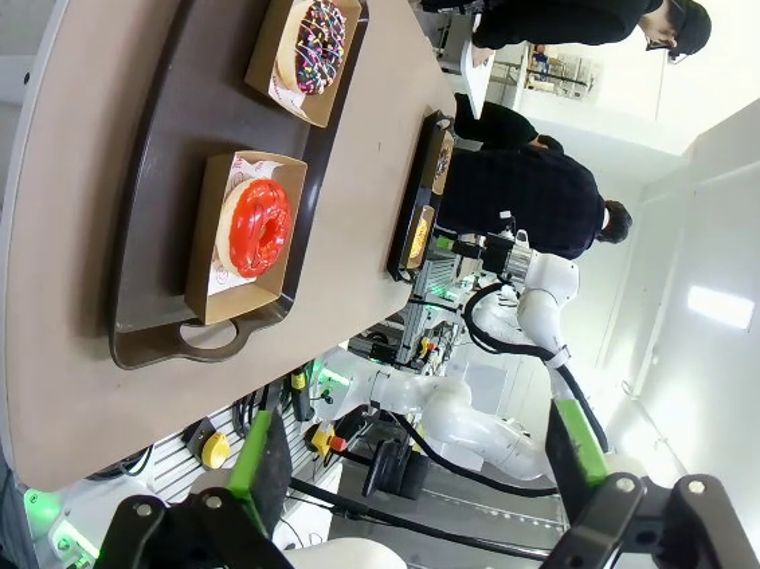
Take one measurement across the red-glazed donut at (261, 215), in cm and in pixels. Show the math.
True size ≈ 8.9 cm
Edge pixels: (253, 277), (267, 178)
Size in the image = √((267 − 253)² + (277 − 178)²) = 100 px
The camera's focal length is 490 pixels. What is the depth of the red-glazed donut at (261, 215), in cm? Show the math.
Depth = focal length × true size ÷ size in the image = 490 × 8.9 ÷ 100 = 43.6 cm
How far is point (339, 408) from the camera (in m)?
1.207
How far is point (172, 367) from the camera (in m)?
0.385
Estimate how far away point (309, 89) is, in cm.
43.1
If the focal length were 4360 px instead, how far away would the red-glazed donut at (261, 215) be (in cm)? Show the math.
Depth = focal length × true size ÷ size in the image = 4360 × 8.9 ÷ 100 = 388.0 cm
